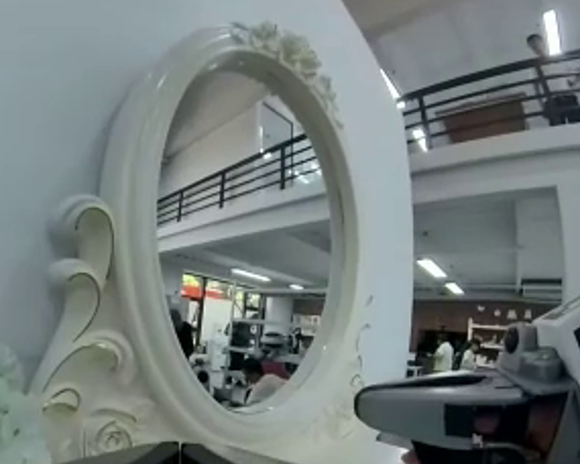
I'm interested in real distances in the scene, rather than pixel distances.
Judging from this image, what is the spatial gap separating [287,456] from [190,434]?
0.765ft

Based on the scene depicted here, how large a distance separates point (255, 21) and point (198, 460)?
0.65 meters

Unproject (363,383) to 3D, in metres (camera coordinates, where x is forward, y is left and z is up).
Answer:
(0.654, -0.178, -0.324)

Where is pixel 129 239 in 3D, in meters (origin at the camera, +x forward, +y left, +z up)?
(0.259, 0.146, -0.003)

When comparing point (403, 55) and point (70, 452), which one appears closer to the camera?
point (70, 452)

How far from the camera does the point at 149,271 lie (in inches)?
10.69

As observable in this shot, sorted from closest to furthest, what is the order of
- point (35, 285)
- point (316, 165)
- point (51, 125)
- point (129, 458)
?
point (129, 458), point (35, 285), point (51, 125), point (316, 165)

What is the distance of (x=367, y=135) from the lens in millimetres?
879

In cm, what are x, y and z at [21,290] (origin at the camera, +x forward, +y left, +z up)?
(21.0, 24.6, -4.6)

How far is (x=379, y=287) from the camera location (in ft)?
2.49

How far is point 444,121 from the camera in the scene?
339.3 centimetres

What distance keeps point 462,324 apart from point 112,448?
6526mm

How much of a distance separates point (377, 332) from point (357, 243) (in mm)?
240

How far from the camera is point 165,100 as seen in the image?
32.1 centimetres

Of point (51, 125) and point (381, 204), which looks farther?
point (381, 204)

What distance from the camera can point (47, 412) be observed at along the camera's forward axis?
17.3cm

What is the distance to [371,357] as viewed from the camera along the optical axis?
27.69 inches

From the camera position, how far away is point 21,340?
0.651 feet

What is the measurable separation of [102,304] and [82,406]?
0.332 ft

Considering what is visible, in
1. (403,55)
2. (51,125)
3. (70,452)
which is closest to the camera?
(70,452)

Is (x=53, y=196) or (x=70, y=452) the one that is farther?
(x=53, y=196)

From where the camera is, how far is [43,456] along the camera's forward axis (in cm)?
11.1

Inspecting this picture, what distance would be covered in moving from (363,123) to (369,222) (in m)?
0.31
